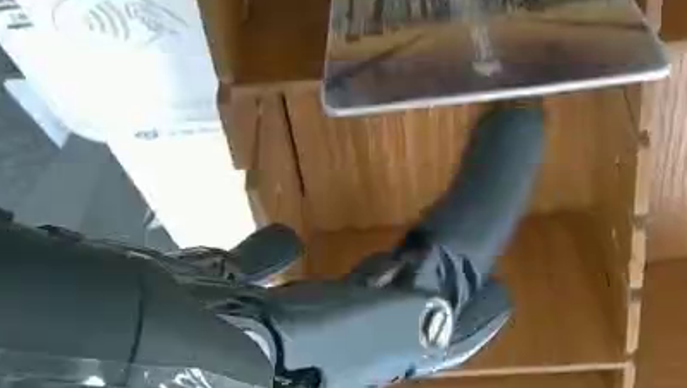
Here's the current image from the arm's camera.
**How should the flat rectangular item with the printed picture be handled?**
Hold it gently by its edges so it doesn't bend or slip.

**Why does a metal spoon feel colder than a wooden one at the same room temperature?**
Metal conducts heat away from your hand faster than wood does.

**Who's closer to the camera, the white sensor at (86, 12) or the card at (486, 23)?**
The card

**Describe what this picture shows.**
A dark grey robotic hand reaches towards a flat card with a printed picture in front of wooden shelf compartments, with a white panel bearing a curved-wave symbol on the left.

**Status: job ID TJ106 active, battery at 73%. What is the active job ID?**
The job ID is TJ106.

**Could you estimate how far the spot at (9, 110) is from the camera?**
62.6 inches

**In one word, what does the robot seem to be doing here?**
Grasping

